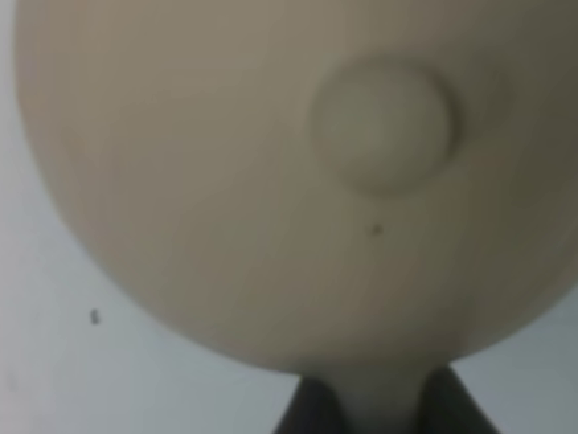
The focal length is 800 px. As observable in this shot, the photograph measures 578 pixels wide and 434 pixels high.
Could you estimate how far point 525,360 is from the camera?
286 millimetres

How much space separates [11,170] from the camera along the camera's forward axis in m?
0.260

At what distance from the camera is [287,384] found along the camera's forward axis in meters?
0.276

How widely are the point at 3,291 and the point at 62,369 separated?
3.1 cm

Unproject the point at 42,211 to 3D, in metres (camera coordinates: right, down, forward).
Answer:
(-0.077, -0.002, 0.263)

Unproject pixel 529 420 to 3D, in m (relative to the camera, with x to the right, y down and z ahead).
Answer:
(0.087, 0.073, 0.287)

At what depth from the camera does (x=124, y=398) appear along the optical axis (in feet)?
0.885

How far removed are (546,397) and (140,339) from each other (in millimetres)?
145

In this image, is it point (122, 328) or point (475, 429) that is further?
point (122, 328)

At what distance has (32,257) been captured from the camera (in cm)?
26.4

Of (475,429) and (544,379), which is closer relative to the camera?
(475,429)

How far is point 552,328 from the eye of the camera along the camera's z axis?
287mm

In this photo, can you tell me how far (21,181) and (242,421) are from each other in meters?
0.106

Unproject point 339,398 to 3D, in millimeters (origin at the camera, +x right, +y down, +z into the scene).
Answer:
(7, 25, 113)

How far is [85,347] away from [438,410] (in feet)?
0.616

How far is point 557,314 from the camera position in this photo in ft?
0.940

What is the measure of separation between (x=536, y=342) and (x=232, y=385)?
0.358ft

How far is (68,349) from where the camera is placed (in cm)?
26.6

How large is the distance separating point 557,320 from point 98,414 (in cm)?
16.1

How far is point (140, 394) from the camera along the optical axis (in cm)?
27.1
